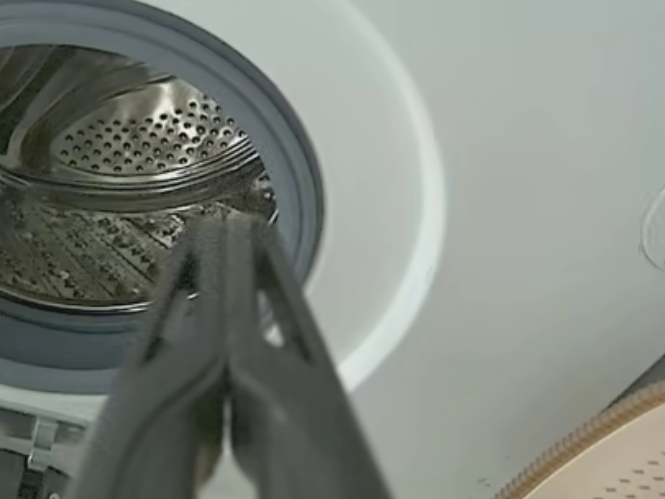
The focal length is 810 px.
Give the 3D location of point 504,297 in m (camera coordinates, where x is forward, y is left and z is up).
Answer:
(0.597, -0.117, -0.033)

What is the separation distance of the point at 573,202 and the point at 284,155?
0.625 ft

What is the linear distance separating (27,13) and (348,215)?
24.3 centimetres

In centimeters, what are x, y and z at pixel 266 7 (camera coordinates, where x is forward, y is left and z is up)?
(44.5, 3.8, 13.5)

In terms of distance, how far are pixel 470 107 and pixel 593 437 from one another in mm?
227

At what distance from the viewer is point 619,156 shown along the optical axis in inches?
20.82

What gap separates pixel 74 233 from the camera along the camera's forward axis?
2.924ft

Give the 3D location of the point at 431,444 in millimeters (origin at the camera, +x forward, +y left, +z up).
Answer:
(703, -77, -161)

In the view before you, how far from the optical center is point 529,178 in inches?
20.81

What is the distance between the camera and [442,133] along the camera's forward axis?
1.631 feet

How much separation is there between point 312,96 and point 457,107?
0.278 ft

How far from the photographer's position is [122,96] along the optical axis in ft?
2.864

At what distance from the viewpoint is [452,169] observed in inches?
20.30

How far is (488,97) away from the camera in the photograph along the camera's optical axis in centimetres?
48.5

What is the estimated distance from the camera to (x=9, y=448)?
0.633m

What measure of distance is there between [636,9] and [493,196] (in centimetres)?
13.8

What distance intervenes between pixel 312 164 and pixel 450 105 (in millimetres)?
96

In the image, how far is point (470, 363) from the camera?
639 mm
